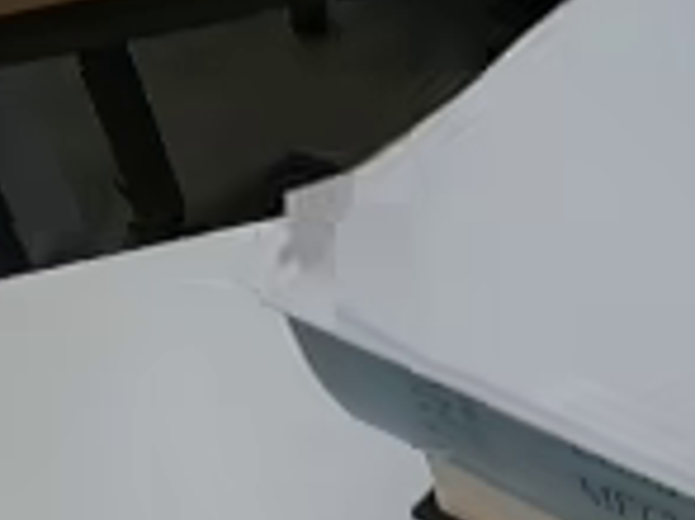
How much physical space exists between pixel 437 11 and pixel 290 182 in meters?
0.485

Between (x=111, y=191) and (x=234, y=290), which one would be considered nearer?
(x=234, y=290)

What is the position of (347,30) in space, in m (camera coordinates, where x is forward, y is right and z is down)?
(2.289, 0.000, -0.369)

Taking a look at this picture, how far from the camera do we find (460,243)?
0.212 metres

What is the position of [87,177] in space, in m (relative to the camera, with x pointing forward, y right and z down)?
(2.053, -0.368, -0.118)

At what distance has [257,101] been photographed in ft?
7.153

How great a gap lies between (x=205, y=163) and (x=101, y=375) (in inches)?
63.92

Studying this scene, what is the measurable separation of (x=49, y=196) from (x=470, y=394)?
1.691 meters

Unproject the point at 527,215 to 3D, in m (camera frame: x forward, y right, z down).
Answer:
(0.214, 0.027, -0.007)

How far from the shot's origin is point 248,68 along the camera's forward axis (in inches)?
89.22

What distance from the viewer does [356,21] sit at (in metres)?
2.301

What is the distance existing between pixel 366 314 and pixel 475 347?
19 millimetres

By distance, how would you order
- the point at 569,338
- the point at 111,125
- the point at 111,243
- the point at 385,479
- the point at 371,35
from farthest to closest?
the point at 371,35
the point at 111,243
the point at 111,125
the point at 385,479
the point at 569,338

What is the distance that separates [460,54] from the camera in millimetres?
2163

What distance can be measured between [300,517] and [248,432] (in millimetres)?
40

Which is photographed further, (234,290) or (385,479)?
(234,290)

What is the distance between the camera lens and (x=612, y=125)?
0.742 feet

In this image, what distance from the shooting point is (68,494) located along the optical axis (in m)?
0.437

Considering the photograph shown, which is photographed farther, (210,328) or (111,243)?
(111,243)

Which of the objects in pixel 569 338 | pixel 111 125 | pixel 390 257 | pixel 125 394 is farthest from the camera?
pixel 111 125

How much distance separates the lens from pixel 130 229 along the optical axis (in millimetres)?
1821

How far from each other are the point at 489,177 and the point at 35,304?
317 millimetres

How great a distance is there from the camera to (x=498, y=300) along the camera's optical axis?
20.2 cm
